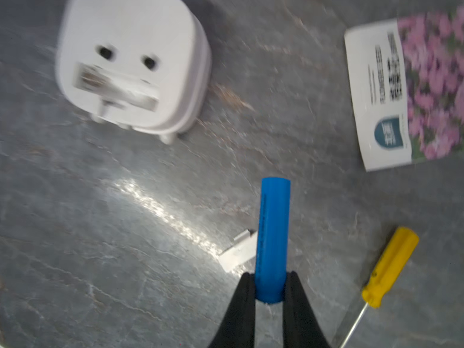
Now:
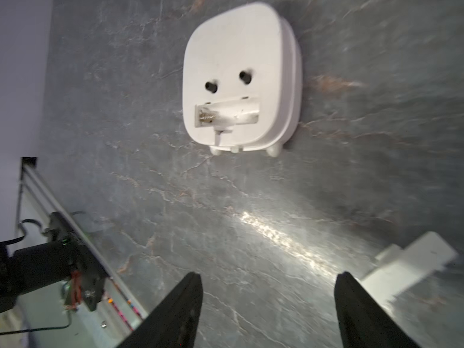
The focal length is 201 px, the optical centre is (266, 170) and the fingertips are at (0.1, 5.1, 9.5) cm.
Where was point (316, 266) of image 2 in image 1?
[186, 244]
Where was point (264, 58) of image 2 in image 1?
[173, 53]
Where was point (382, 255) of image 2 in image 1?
[237, 237]
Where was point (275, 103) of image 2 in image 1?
[176, 99]
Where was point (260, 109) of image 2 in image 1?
[160, 97]
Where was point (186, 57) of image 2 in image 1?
[75, 1]
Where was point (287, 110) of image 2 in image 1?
[186, 107]
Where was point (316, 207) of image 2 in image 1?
[197, 195]
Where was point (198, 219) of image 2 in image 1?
[57, 186]
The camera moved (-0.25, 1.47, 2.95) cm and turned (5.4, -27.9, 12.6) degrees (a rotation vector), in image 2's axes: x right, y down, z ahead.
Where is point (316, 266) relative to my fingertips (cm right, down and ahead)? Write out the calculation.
In image 1: (186, 244)
Lens distortion: small, but non-square pixels can throw off triangulation
Estimated depth ≈ 15.4 cm
Right of the camera ≈ 3.8 cm
Down from the camera ≈ 6.9 cm
From the fingertips = (right, down, depth) − fingertips = (3.8, 6.9, 15.4) − (0.1, 5.1, 9.5) = (3.7, 1.8, 5.9) cm
Between the fingers? no
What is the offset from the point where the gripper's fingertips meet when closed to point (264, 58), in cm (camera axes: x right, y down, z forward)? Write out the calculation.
In image 1: (173, 53)
Lens distortion: small
Without the rotation = (173, 53) rotated by (-5.4, 27.9, -12.6) degrees = (260, 98)
Shift in y = 98 − 58 = 40 px
Pixels from centre = 98 − 170 = -72 px
Depth = (focal length × move down − pixels from centre × move ahead) / shift = (201 × 1.47 − (-72) × 2.95) / 40 = (295.47 − (-212.4)) / 40 = 507.87 / 40 = 12.7 cm
Right of the camera ≈ -0.1 cm
Down from the camera ≈ -6.6 cm
From the fingertips = (right, down, depth) − fingertips = (-0.1, -6.6, 12.7) − (0.1, 5.1, 9.5) = (-0.2, -11.7, 3.2) cm
Between the fingers? no
